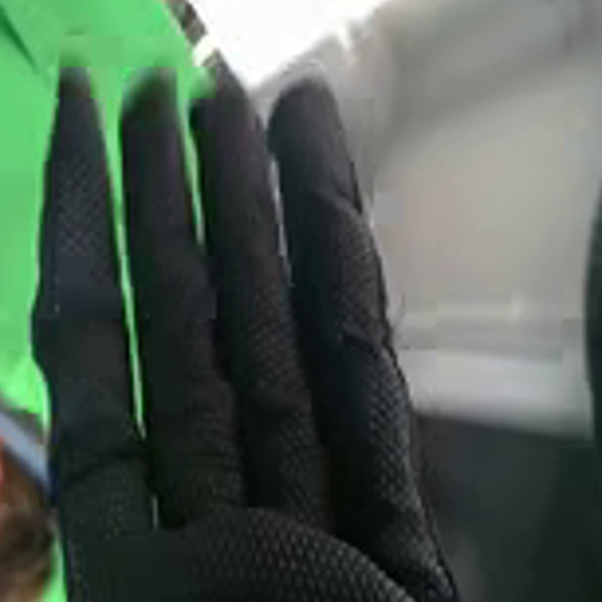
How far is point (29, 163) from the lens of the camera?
1024mm

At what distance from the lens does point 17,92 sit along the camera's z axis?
977 mm

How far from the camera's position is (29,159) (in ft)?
3.35

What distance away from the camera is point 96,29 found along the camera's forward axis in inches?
43.22
